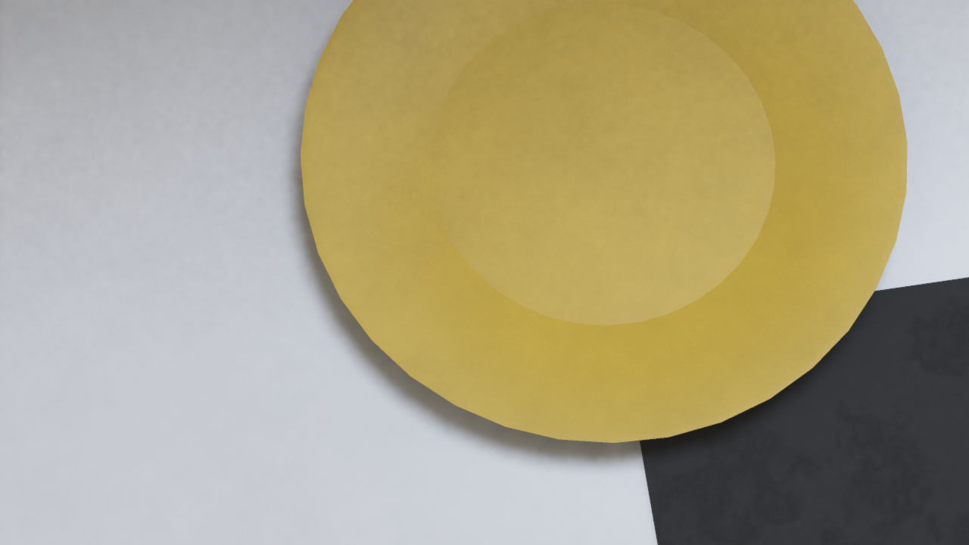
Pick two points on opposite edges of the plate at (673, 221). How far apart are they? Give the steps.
True span ≈ 24.1 cm
Edge pixels: (310, 221), (899, 221)
Span in pixels = 899 - 310 = 589 px
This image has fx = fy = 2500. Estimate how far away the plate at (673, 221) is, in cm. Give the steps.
Depth = focal length · true span / span in pixels = 2500 · 24.1 / 589 = 102.3 cm
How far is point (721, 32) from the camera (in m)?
1.061
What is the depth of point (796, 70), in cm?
105.0
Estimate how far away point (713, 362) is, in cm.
100.7
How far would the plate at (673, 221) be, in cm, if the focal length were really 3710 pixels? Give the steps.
Depth = focal length · true span / span in pixels = 3710 · 24.1 / 589 = 151.8 cm
